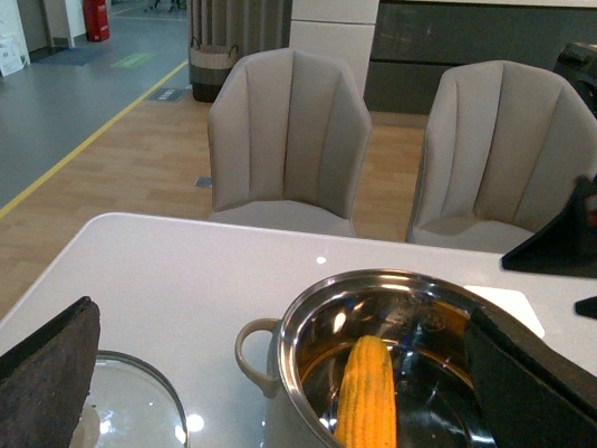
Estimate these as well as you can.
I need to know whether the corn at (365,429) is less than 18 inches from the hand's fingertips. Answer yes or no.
Yes
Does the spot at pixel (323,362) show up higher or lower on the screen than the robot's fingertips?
Lower
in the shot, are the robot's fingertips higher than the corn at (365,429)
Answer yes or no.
Yes
